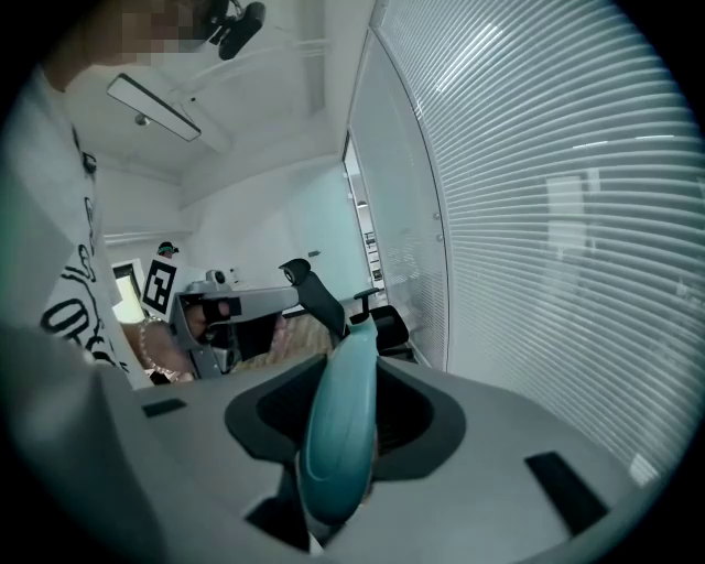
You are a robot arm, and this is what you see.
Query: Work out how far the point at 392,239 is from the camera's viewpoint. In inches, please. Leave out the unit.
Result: 51.6
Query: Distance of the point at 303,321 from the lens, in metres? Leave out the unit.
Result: 2.658
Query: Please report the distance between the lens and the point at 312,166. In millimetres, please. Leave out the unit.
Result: 2315
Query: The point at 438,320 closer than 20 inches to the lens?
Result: nope
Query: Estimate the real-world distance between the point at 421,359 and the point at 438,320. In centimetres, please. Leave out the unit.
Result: 60.1
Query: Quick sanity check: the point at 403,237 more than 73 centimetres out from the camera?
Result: yep
